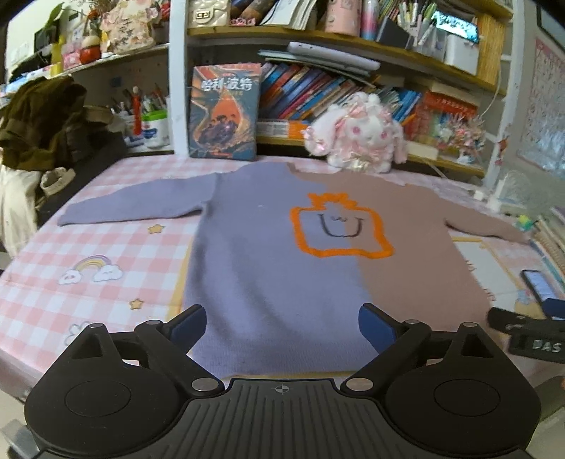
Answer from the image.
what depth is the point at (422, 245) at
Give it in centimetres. 35.5
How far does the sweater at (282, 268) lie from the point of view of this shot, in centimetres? 30.3
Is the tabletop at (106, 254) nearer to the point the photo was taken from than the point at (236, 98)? yep
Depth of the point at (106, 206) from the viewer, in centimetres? 39.7
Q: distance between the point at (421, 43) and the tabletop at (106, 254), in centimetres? 77.9
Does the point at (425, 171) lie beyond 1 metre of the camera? nope
